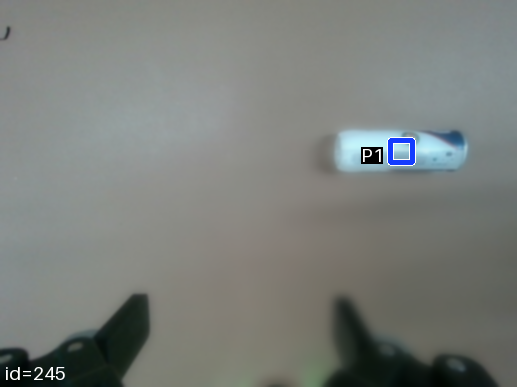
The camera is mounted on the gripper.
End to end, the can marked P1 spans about 222mm.
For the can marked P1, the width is 68mm.
